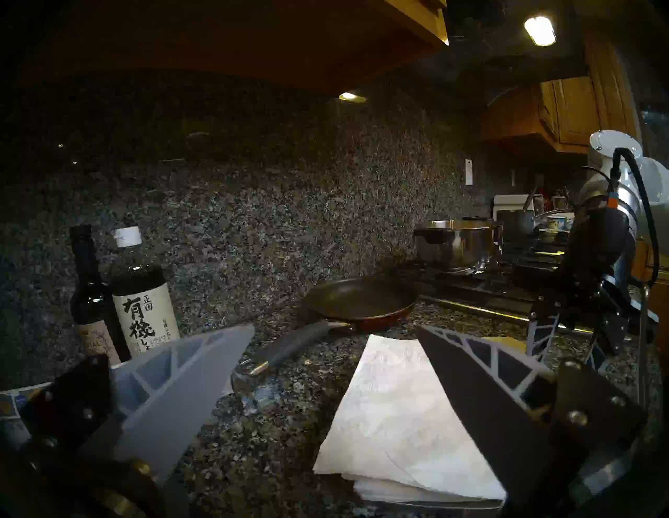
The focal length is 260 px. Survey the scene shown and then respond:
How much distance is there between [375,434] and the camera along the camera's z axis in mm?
170

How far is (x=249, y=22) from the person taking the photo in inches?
11.15

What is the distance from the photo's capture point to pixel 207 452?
0.672 feet

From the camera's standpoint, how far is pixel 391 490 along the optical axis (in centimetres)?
13.7

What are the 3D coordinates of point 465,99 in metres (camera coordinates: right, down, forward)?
(0.568, -0.696, 0.996)

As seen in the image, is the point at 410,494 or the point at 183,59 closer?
the point at 410,494

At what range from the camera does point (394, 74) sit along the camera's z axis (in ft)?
2.260

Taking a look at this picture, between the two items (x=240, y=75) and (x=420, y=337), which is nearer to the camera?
(x=420, y=337)

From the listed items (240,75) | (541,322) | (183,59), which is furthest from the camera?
(240,75)

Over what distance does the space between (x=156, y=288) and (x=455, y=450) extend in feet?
1.119

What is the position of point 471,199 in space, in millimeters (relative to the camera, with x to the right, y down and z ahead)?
(626, -277, 1111)

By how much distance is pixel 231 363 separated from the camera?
9.2cm

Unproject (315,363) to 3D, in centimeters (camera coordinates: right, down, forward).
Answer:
(-2.5, 14.0, 33.9)

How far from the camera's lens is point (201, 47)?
312 millimetres

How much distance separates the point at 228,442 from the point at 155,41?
49.2cm

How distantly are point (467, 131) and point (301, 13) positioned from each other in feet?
3.304

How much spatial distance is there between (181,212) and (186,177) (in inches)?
2.27

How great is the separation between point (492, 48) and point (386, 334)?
92.8 cm

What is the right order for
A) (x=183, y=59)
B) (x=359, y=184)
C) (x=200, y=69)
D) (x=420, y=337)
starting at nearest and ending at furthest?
(x=420, y=337)
(x=183, y=59)
(x=200, y=69)
(x=359, y=184)

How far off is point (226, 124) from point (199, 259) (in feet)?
0.790

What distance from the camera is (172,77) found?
34.8 centimetres

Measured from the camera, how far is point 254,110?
448 mm

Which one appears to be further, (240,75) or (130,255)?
(240,75)
